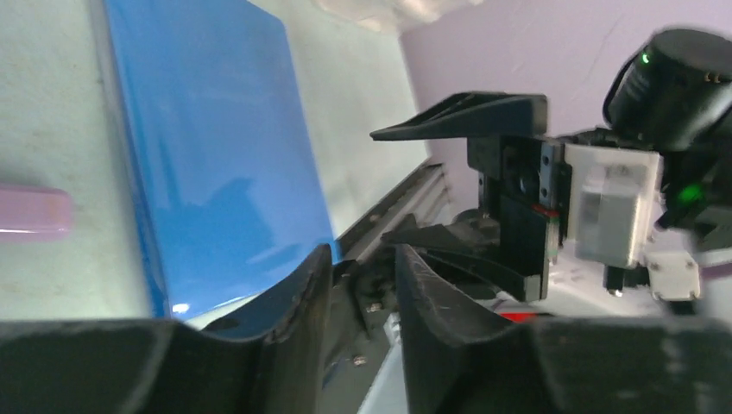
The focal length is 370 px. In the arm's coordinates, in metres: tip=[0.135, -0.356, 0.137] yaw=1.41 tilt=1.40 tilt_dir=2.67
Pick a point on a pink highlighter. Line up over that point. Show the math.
Pink highlighter: at (36, 207)
Going straight down, the gripper lands at: (164, 277)
Error right in the image ≈ -0.069 m
Error up in the image ≈ 0.018 m
Image right, in the arm's axes = (cos(yaw), sin(yaw)) = (cos(1.41), sin(1.41)) = (0.160, 0.987)
Image up, in the arm's axes = (-sin(yaw), cos(yaw)) = (-0.987, 0.160)
Move = error right × image right + error up × image up = -0.069 × (0.160, 0.987) + 0.018 × (-0.987, 0.160) = (-0.029, -0.065) m
Goal = tip + move = (0.135, -0.356) + (-0.029, -0.065) = (0.106, -0.421) m
Distance to move = √((-0.029)² + (-0.065)²) = 0.071 m
Lined up before the move (within 0.02 m)? 0.071 ≥ 0.02, so no
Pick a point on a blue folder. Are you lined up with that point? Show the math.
Blue folder: at (232, 211)
Going straight down, the gripper lands at: (164, 277)
Error right in the image ≈ 0.041 m
Error up in the image ≈ 0.051 m
Image right, in the arm's axes = (cos(yaw), sin(yaw)) = (cos(1.41), sin(1.41)) = (0.160, 0.987)
Image up, in the arm's axes = (-sin(yaw), cos(yaw)) = (-0.987, 0.160)
Move = error right × image right + error up × image up = 0.041 × (0.160, 0.987) + 0.051 × (-0.987, 0.160) = (-0.044, 0.049) m
Goal = tip + move = (0.135, -0.356) + (-0.044, 0.049) = (0.091, -0.307) m
Distance to move = √((-0.044)² + 0.049²) = 0.066 m
Lined up (within 0.02 m)? 0.066 ≥ 0.02, so no
